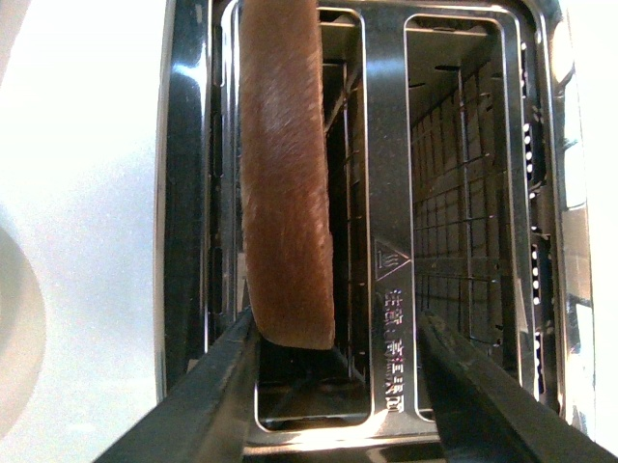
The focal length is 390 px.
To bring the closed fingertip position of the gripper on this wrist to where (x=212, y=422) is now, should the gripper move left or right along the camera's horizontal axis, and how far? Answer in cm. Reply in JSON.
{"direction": "left", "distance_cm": 2.4}

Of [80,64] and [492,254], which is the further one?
[80,64]

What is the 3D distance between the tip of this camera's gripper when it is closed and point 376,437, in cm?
5.3

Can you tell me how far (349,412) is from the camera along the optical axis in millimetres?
129

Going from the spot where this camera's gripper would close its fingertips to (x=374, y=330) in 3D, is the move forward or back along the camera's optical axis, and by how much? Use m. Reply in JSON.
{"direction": "forward", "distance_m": 0.028}

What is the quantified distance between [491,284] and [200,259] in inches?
4.35

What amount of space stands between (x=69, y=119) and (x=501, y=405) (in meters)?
0.356

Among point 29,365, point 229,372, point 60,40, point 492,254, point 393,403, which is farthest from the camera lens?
point 60,40

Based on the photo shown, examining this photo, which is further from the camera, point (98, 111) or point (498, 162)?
point (98, 111)

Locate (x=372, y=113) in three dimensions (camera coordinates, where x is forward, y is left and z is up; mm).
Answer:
(138, -23, 44)

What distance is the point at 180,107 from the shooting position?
0.133 metres

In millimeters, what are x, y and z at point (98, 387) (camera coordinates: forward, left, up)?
(290, 160, -115)

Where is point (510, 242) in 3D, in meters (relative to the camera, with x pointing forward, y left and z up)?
(0.143, -0.075, -0.003)

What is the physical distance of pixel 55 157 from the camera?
305mm

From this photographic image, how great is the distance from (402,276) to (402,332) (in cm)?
1.9

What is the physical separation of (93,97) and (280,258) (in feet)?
1.019

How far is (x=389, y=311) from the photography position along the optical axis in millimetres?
130

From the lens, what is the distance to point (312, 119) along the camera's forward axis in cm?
8.2

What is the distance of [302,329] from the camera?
0.087m

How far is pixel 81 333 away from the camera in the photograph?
0.961 ft

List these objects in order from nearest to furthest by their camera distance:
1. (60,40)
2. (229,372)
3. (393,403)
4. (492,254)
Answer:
(229,372) < (393,403) < (492,254) < (60,40)

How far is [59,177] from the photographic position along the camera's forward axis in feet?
0.997

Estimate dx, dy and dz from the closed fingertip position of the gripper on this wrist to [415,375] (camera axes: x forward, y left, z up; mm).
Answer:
(29, -28, -25)

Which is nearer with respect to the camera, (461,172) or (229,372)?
(229,372)

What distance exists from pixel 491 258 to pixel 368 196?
0.193ft

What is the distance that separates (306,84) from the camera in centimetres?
8.3
